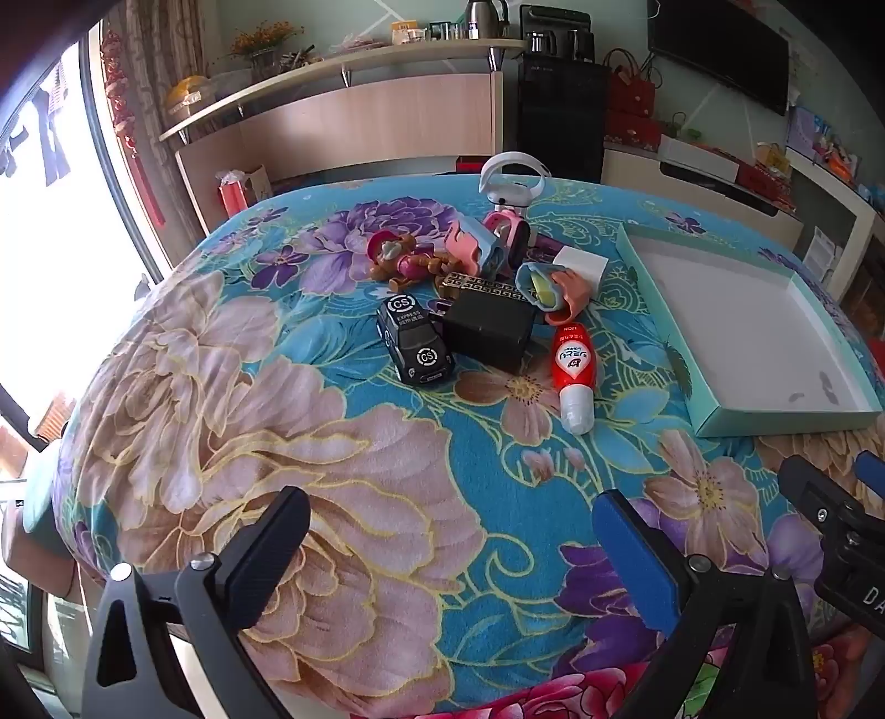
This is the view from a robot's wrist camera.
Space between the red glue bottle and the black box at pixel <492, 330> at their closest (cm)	1.6
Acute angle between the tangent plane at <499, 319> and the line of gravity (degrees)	89
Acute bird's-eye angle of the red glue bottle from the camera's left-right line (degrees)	86
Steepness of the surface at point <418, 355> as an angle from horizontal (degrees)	13
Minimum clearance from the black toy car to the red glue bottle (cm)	5.9
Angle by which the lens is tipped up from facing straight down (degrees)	42
